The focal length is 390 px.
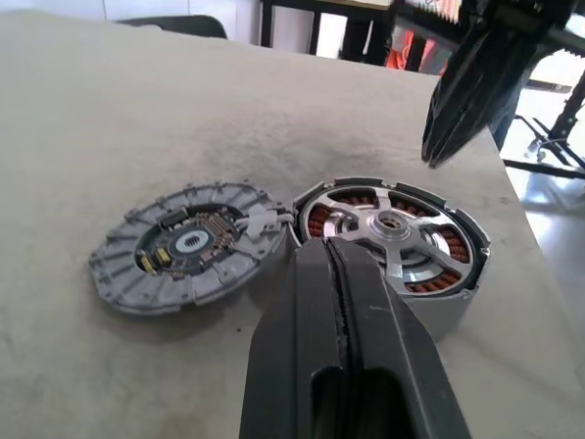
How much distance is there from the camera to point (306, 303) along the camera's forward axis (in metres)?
0.068

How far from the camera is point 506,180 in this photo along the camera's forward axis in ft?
0.853

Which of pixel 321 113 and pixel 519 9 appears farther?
pixel 321 113

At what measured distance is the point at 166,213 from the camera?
0.176m

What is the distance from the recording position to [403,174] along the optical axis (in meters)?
0.250

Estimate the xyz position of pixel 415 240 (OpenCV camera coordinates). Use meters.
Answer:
(0.049, 0.008, 0.153)

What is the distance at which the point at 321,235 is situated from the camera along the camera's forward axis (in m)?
0.160

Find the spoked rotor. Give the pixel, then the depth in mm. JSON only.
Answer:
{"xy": [386, 226], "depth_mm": 155}

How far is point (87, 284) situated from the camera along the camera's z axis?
6.25 inches

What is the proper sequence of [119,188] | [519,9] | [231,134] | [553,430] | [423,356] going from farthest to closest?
[231,134]
[119,188]
[519,9]
[553,430]
[423,356]

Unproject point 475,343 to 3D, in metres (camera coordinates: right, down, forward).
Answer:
(0.067, 0.045, 0.141)

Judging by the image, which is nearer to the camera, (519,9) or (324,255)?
(324,255)

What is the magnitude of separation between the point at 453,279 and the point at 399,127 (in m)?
0.211

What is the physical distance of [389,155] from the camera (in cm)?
27.6

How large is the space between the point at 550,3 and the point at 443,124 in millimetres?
61

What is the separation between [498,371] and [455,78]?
0.124 meters

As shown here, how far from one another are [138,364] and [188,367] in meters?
0.017

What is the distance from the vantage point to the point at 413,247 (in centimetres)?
15.1

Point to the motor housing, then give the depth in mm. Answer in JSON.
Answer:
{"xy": [451, 245], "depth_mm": 157}
